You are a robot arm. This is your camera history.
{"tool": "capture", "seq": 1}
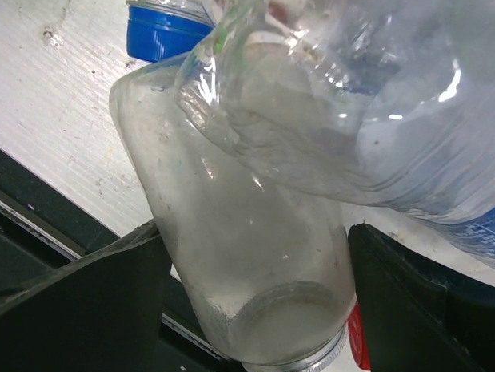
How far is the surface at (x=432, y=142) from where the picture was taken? Looks like 0.075m.
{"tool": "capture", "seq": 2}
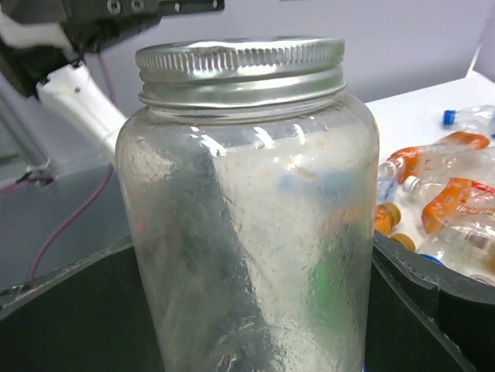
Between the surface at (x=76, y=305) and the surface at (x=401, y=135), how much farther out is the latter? 0.635m, approximately.
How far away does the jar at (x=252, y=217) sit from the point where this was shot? Roughly 0.075m from the viewpoint.
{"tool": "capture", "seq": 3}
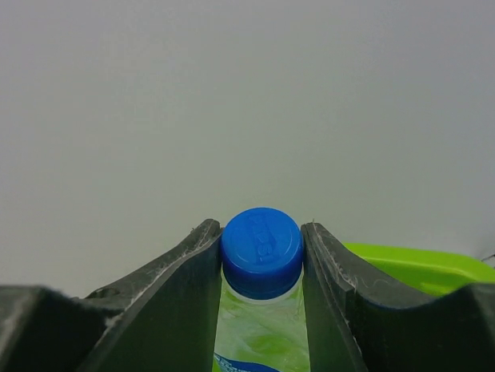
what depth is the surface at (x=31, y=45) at Estimated at 0.319m.
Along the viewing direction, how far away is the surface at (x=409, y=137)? 0.457m, roughly.
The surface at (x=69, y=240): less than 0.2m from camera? No.
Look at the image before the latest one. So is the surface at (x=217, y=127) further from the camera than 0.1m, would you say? No.
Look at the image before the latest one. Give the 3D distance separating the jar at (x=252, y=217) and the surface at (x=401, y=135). It comes to 0.718m.
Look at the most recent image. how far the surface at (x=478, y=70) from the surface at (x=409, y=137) roughly 0.118m
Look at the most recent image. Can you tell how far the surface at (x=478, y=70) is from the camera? It's 0.429m away.
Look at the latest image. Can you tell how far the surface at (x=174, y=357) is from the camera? 0.074m, roughly.
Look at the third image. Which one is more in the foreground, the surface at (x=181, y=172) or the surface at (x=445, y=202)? Closer: the surface at (x=181, y=172)
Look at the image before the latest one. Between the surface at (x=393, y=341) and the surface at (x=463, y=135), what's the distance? Roughly 0.666m.
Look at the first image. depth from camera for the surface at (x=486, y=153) I'd say 0.075m.
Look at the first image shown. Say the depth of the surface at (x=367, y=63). About 0.077m from the camera.
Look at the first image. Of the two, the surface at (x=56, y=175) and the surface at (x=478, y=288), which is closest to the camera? The surface at (x=478, y=288), I think.
